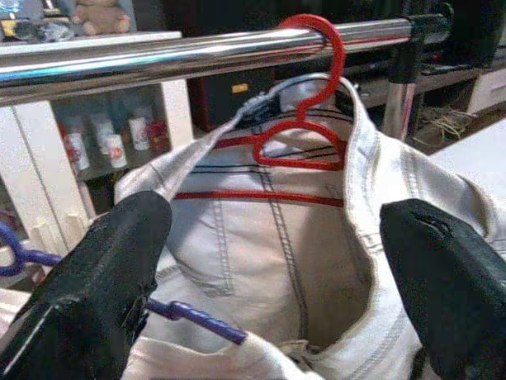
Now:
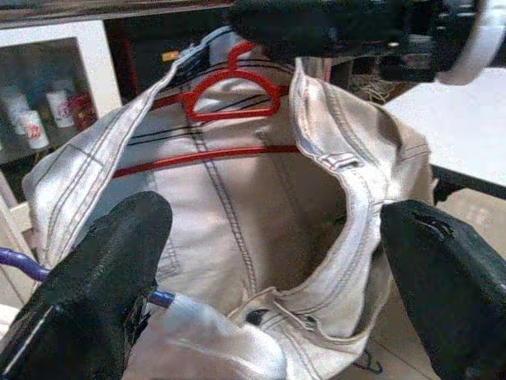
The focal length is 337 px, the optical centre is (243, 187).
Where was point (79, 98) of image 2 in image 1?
[156, 125]
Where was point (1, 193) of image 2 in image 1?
[84, 206]
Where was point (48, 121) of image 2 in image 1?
[128, 143]
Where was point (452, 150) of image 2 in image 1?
out of view
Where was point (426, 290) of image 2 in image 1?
on the gripper
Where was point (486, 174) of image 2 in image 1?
out of view
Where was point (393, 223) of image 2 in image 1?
on the gripper
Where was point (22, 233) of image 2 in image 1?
hidden
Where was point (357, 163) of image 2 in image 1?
hidden
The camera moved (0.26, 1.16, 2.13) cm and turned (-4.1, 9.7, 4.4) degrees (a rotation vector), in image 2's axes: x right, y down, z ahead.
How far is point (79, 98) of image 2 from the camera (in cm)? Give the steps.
Same point in image 1: (156, 125)
Lens distortion: small
Corrected for the turn = (156, 125) rotated by (4.1, -9.7, -4.4) degrees = (84, 105)
Shift in y = 105 - 98 = 7 px, too small to triangulate
Depth ~ 75.7 cm
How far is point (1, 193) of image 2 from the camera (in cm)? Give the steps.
Same point in image 1: (84, 206)
Lens distortion: small
Corrected for the turn = (84, 206) rotated by (4.1, -9.7, -4.4) degrees = (9, 198)
Shift in x = 9 - 1 = 8 px, too small to triangulate
Depth ~ 67.8 cm
